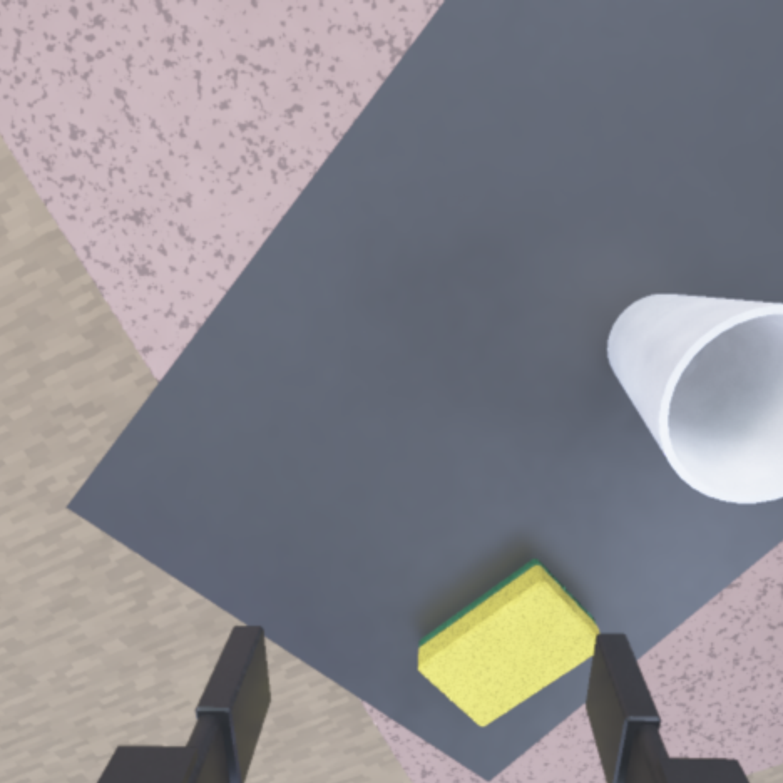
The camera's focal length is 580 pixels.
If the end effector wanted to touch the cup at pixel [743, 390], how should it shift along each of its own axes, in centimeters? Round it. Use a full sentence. My fingers reach the cup at pixel [743, 390] once I move 15 cm to the right, 2 cm up and 15 cm forward.
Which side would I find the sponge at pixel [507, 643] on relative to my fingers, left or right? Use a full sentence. Aligning the TCP with the sponge at pixel [507, 643] requires a shift to the right.
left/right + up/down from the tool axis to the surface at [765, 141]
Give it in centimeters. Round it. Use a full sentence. For the TCP to aim directly at the surface at [765, 141], the required in-plane correction is 16 cm to the right and 13 cm up.
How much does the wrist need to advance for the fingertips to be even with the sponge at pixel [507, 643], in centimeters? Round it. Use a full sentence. The approach depth from the fingertips to the sponge at pixel [507, 643] is about 16 cm.
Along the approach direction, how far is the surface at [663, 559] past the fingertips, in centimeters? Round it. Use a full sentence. The approach-axis offset between the TCP and the surface at [663, 559] is 19 cm.
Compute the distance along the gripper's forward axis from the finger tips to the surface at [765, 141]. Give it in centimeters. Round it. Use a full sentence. Along the gripper's pointing direction, the surface at [765, 141] lies ahead of the fingertips by 20 cm.
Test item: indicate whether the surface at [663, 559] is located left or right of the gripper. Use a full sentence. With the gripper as reference, the surface at [663, 559] sits to the right.
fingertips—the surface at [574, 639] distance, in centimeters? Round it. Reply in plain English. Straight-line range from the fingertips to the surface at [574, 639]: 23 cm.
